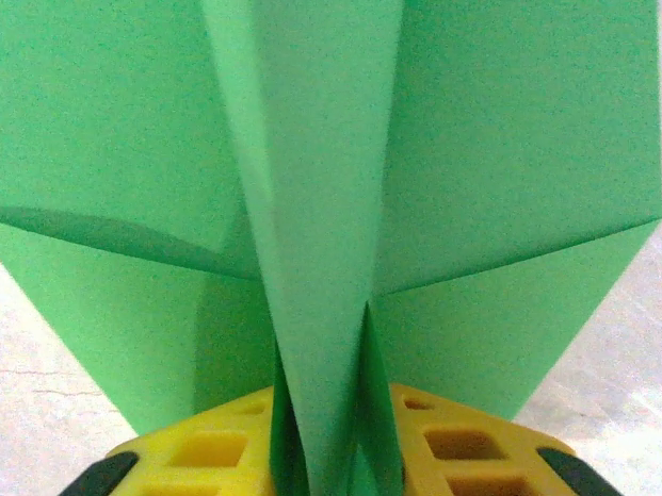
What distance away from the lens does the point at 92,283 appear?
3.44 inches

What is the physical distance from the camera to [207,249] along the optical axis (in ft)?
0.277

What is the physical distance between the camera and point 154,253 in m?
0.085

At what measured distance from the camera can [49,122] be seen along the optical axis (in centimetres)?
8.2

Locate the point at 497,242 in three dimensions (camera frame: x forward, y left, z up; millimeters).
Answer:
(83, -33, 1)

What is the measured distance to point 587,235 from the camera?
8.1 centimetres

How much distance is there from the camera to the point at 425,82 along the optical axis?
0.252ft

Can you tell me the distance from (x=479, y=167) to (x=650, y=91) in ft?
0.096

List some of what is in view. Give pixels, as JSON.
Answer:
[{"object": "paper plane", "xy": [322, 207]}]

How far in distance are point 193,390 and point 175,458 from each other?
0.095 feet

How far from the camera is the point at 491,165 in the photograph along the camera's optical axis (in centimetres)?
7.9

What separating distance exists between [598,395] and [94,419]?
11.5 centimetres

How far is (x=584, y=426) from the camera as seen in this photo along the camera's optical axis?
0.300 feet

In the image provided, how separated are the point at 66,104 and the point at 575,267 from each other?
10.5 centimetres

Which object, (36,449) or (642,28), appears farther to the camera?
(36,449)

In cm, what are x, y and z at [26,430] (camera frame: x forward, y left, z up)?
(10.1, 7.5, -4.5)

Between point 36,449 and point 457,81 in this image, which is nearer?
point 457,81
